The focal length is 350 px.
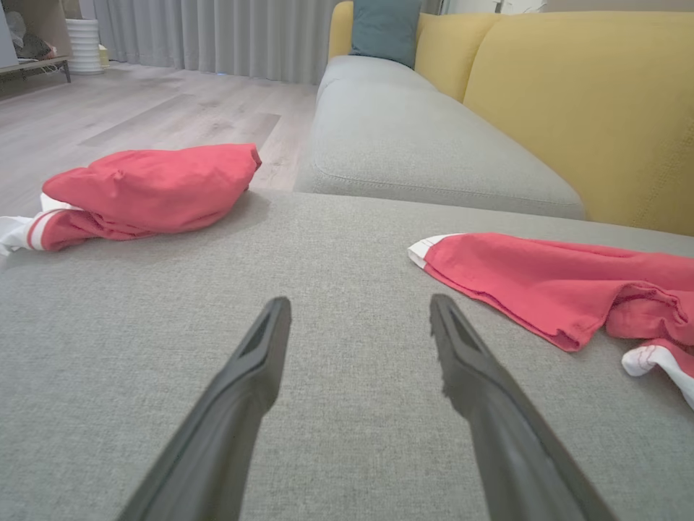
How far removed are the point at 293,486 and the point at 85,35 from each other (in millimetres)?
3540

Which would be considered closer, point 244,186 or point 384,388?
point 384,388

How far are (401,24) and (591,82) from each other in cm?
210.2

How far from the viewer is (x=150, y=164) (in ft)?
1.128

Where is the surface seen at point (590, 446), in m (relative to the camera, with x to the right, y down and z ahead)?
(0.139, 0.106, 0.188)

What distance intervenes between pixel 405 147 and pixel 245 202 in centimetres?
40.5

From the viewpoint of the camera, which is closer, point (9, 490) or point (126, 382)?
point (9, 490)

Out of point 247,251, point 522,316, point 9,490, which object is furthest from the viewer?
point 247,251

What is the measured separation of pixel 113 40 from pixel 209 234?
159.70 inches

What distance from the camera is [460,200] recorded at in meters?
0.632

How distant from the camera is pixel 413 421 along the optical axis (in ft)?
0.630

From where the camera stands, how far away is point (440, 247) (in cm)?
30.8

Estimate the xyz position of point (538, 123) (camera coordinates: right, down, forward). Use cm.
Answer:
(51.0, -36.5, 92.7)

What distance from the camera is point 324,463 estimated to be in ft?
0.564

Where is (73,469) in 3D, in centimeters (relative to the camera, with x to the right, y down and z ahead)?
(-12.9, 9.9, 16.0)

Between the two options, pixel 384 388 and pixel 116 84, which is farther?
pixel 116 84

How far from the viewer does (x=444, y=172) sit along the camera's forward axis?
0.643 m

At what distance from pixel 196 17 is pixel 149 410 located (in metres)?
3.944

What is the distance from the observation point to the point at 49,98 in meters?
2.067

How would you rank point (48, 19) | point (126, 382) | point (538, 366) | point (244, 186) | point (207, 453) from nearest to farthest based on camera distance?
point (207, 453), point (126, 382), point (538, 366), point (244, 186), point (48, 19)

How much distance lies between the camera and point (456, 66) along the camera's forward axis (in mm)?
1642

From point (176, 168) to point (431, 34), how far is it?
235.3 centimetres

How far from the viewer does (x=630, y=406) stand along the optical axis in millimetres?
209
